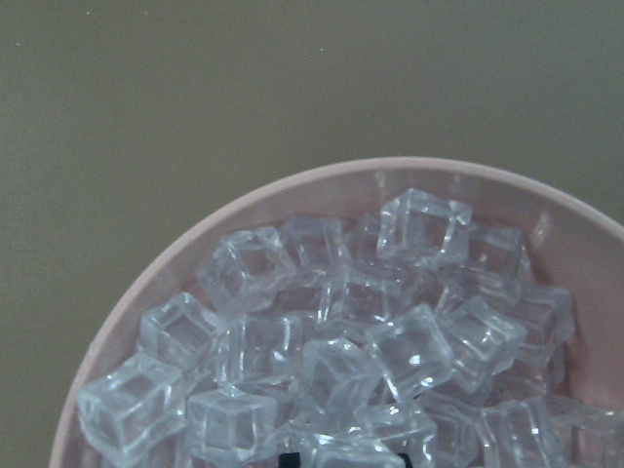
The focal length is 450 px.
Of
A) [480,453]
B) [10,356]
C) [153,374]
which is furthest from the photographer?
[10,356]

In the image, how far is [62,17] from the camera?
0.832 feet

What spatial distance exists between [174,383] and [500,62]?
215mm

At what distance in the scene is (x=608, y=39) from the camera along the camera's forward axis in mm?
231

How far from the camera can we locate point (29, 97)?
0.817 feet

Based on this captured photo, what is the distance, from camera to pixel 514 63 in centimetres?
23.2

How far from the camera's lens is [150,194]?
238mm

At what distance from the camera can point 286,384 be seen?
15.5cm

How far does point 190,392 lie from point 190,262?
43 millimetres

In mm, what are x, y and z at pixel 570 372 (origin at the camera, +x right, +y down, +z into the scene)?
(104, 55, 183)

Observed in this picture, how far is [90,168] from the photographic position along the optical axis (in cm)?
24.2

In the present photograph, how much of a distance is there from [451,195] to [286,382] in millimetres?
88

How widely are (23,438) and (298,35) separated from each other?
25.1 centimetres

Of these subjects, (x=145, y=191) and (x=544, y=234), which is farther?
(x=145, y=191)

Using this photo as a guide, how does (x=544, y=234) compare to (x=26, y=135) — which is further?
(x=26, y=135)

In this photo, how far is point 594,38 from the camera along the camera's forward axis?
0.23m

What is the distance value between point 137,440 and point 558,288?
0.15 metres

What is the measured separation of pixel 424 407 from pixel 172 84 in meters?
0.20

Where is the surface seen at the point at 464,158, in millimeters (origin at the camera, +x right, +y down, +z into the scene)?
(77, -39, 229)

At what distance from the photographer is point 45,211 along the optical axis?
9.47 inches

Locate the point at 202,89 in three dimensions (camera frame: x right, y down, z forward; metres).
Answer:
(-0.059, -0.079, 0.243)

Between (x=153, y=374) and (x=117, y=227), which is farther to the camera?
(x=117, y=227)

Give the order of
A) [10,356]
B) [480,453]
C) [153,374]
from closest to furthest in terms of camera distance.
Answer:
[153,374] → [480,453] → [10,356]
